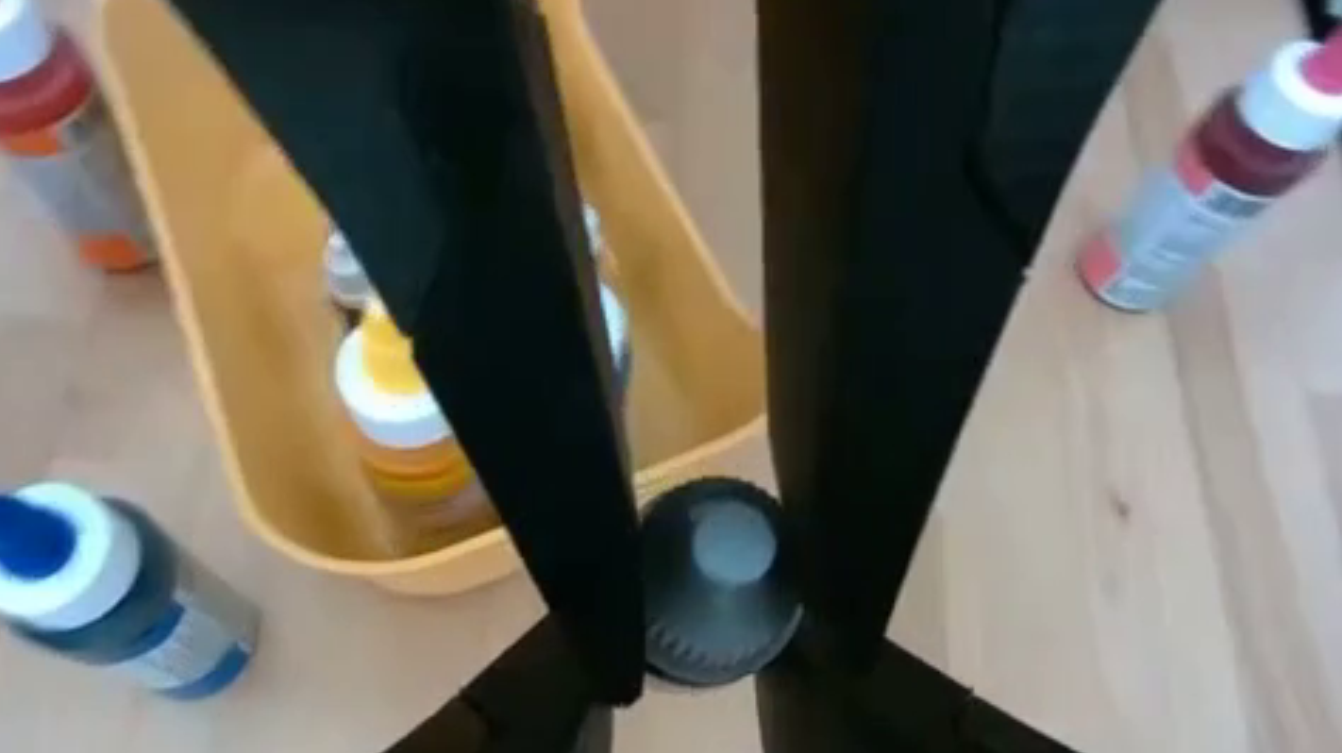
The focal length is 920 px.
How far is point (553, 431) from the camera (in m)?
0.063
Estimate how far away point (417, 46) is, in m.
0.049
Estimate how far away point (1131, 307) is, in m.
0.330
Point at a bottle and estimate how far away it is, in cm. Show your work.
Location: (1269, 128)
Opposite edges: (1215, 103), (1289, 184)
Apparent size = √((1289 − 1215)² + (184 − 103)²) = 110 px
True size ≈ 3.3 cm
Depth = focal length × true size / apparent size = 920 × 3.3 / 110 = 27.6 cm
